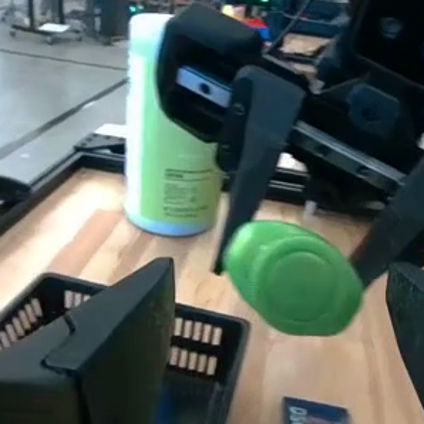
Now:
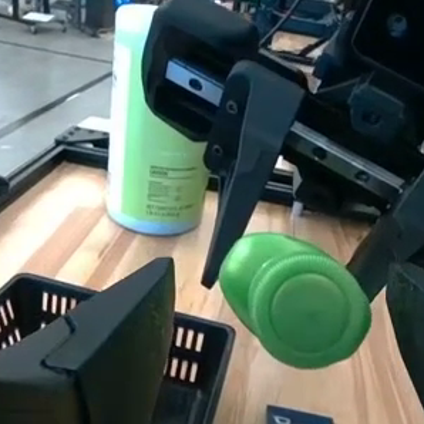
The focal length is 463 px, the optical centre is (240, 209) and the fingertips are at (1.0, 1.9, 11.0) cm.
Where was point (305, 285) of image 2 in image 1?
[296, 261]
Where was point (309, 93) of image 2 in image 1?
[311, 93]
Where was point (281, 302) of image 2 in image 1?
[275, 277]
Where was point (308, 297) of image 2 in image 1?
[299, 272]
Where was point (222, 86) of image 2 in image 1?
[230, 89]
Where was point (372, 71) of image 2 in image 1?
[368, 72]
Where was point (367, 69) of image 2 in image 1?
[364, 69]
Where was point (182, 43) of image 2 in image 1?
[192, 50]
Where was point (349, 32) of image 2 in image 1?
[347, 35]
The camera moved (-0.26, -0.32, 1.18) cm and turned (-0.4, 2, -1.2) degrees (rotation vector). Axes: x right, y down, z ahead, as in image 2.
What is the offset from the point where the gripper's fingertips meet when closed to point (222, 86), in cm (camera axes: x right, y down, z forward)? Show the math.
In image 1: (230, 89)
Lens distortion: small
With the camera's turn undone = (230, 89) rotated by (0.4, -2, 1.2) degrees = (216, 85)
Disparity in x = 216 − 222 = -6 px, too small to triangulate
Estimated depth ≈ 19.7 cm
Right of the camera = (x − centre x) × depth / focal length = (222 − 240) × 19.7 / 463 = -0.8 cm
Down from the camera = (y − centre y) × depth / focal length = (86 − 209) × 19.7 / 463 = -5.2 cm
From the fingertips = (right, down, depth) − fingertips = (-0.8, -5.2, 19.7) − (1.0, 1.9, 11.0) = (-1.8, -7.1, 8.7) cm
If I closed now, would that point be between the fingertips? no
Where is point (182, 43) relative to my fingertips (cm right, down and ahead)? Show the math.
In image 1: (192, 50)
Lens distortion: small
With the camera's turn undone = (192, 50) rotated by (0.4, -2, 1.2) degrees = (179, 45)
Disparity in x = 179 − 182 = -3 px, too small to triangulate
Estimated depth ≈ 19.4 cm
Right of the camera = (x − centre x) × depth / focal length = (182 − 240) × 19.4 / 463 = -2.4 cm
Down from the camera = (y − centre y) × depth / focal length = (43 − 209) × 19.4 / 463 = -7.0 cm
From the fingertips = (right, down, depth) − fingertips = (-2.4, -7.0, 19.4) − (1.0, 1.9, 11.0) = (-3.4, -8.9, 8.4) cm
If I closed now, would that point be between the fingertips? no
